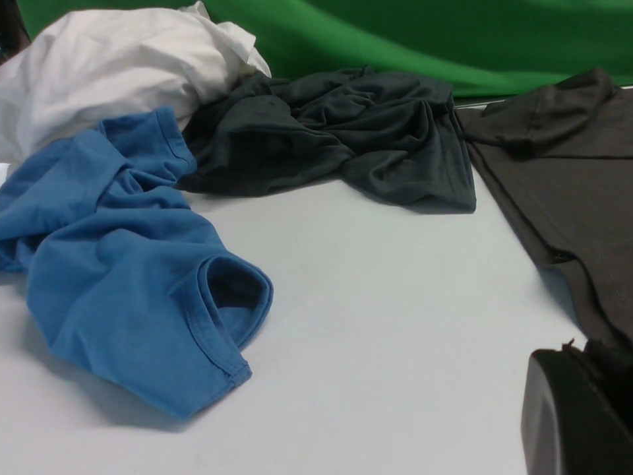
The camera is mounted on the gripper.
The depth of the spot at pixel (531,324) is 35 centimetres.
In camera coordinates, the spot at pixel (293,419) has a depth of 32 centimetres.
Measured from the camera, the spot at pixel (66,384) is 37 centimetres away.
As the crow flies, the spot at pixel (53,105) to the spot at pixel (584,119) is 47 centimetres.
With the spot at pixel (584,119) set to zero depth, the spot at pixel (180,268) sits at -16 centimetres.
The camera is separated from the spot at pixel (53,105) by 51 centimetres.
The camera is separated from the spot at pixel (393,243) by 44 centimetres.
